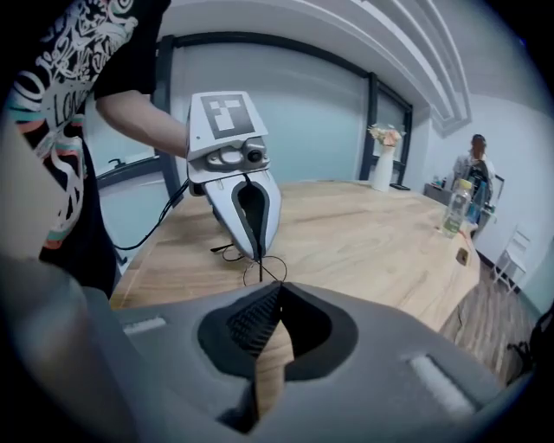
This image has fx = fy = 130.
Along the camera's optical axis, how much farther is the spot at (361, 115) than the spot at (246, 125)?
a) 43.9cm
b) 22.2cm
c) 86.9cm
Answer: c)
I'm trying to figure out if the spot at (212, 149) or the white vase located at (381, 164) is closer to the camera. Which?
a) the white vase located at (381, 164)
b) the spot at (212, 149)
Answer: b)
What's the depth to the spot at (316, 158)?
a) 45.1cm
b) 165.4cm
c) 69.5cm
d) 107.2cm
Answer: d)
Work out which of the spot at (193, 173) and the spot at (206, 211) is closer to the camera.
a) the spot at (193, 173)
b) the spot at (206, 211)
Answer: a)
How far is the spot at (376, 131) from where the picture was taken?
a) 24.0cm
b) 99.7cm
c) 48.9cm
d) 11.8cm
Answer: c)
